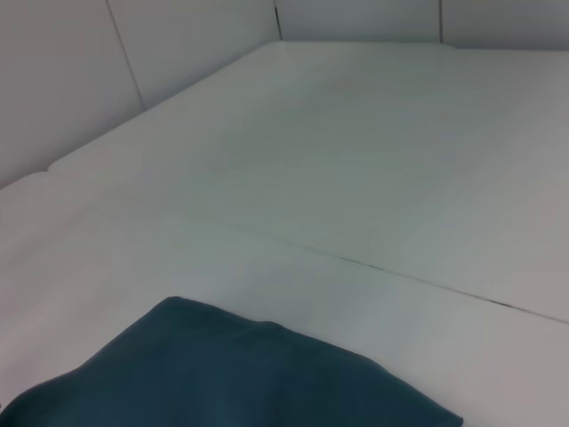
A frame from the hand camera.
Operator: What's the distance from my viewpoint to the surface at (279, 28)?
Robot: 1185 millimetres
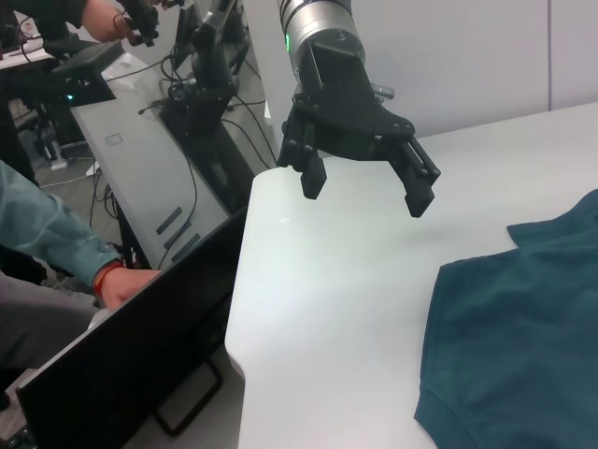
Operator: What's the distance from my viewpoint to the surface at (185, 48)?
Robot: 1640 millimetres
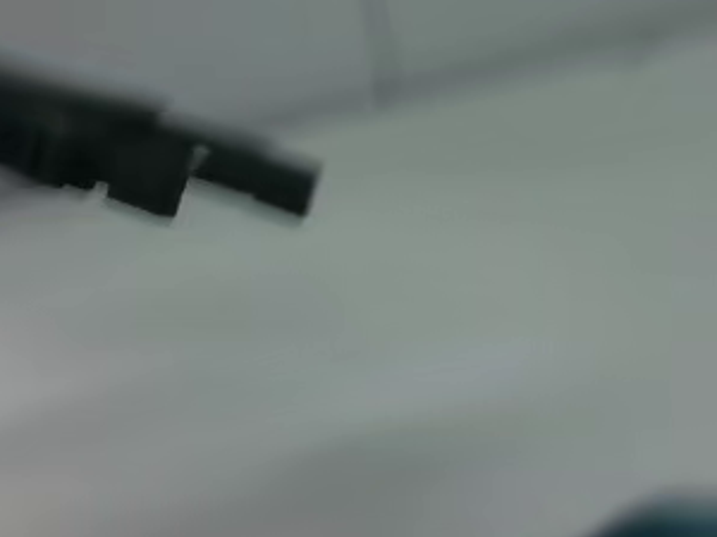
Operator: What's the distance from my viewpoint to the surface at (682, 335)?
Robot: 584 millimetres
